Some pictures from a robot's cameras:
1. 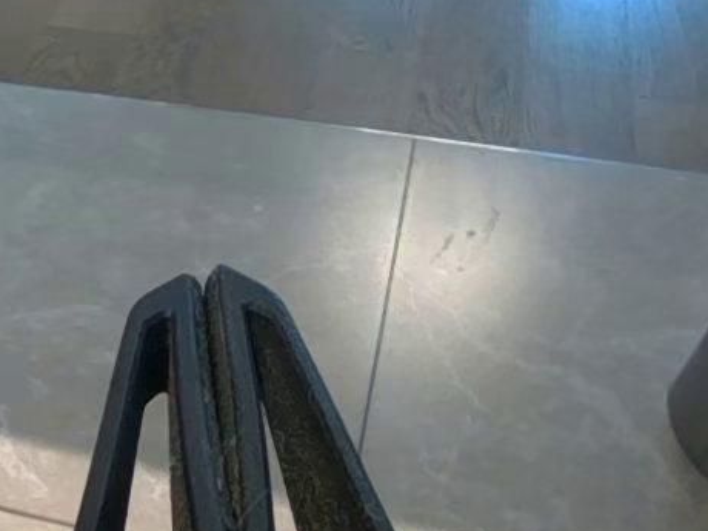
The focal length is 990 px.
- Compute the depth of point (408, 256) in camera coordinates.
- Point (408, 256) is at a depth of 107.8 cm.
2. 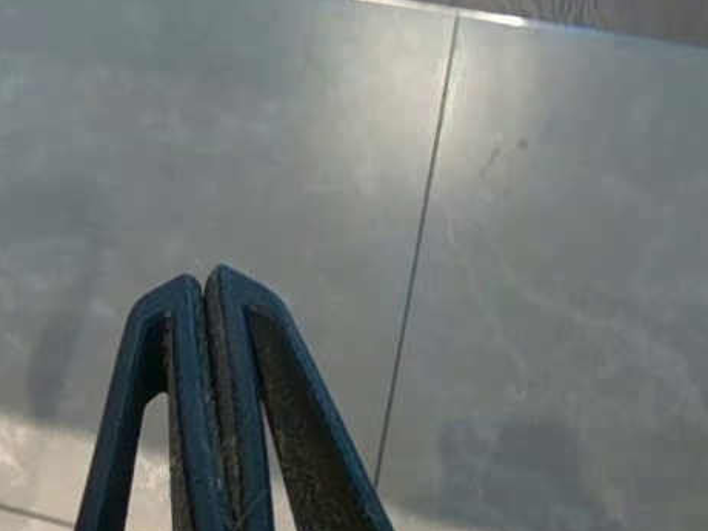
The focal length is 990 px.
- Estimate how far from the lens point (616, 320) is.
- Along the camera's viewing axis, point (616, 320) is 86.2 cm out.
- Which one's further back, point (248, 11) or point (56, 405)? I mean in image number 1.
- Of point (248, 11) and point (56, 405), the more remote from the camera is point (248, 11).
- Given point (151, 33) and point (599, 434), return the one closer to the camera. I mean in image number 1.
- From the camera's viewpoint, the closer of point (151, 33) and point (599, 434) is point (599, 434).
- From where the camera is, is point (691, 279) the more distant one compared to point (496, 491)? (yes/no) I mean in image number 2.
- yes
